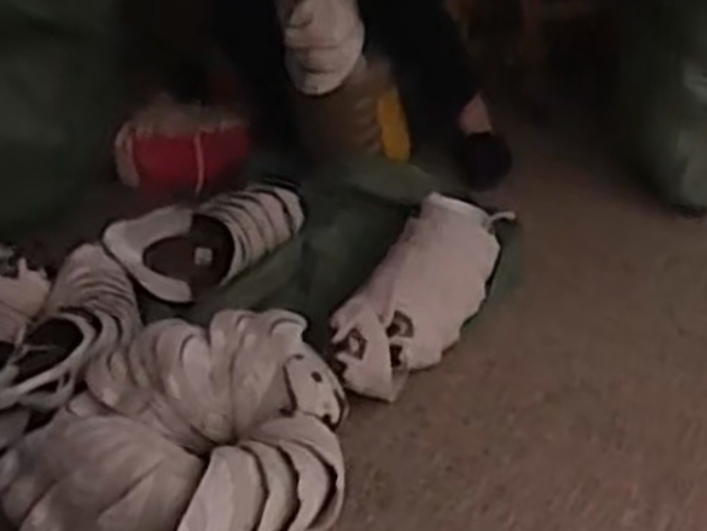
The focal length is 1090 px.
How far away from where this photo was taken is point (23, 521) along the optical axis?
1.205m

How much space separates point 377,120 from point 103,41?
569mm

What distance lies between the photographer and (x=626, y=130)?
1838 millimetres

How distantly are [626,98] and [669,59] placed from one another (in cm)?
16.3

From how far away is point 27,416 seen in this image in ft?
4.639

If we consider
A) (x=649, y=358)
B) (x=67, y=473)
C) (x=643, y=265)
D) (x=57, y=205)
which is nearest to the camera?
(x=67, y=473)

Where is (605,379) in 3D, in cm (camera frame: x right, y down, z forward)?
(32.1, 14.6, 137.9)

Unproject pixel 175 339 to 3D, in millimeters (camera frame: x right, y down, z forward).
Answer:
(-216, 90, 1360)

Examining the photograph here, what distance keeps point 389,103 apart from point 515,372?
638 millimetres

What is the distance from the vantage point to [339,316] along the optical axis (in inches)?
54.65

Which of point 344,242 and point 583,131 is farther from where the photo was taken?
point 583,131

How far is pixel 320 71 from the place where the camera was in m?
1.785

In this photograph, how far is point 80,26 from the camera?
79.99 inches

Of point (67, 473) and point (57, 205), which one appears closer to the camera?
point (67, 473)

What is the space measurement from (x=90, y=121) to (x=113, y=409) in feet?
2.882

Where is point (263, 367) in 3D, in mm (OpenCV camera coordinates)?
(-107, 123, 1333)

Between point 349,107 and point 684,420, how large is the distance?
31.66 inches

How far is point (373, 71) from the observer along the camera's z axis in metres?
1.844

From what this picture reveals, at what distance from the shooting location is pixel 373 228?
1.789 metres

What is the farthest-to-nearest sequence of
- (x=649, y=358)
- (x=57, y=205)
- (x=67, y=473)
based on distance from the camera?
(x=57, y=205) > (x=649, y=358) > (x=67, y=473)

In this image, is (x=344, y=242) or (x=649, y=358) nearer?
(x=649, y=358)

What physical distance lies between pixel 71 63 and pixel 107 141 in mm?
165

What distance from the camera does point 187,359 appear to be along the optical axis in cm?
135.2
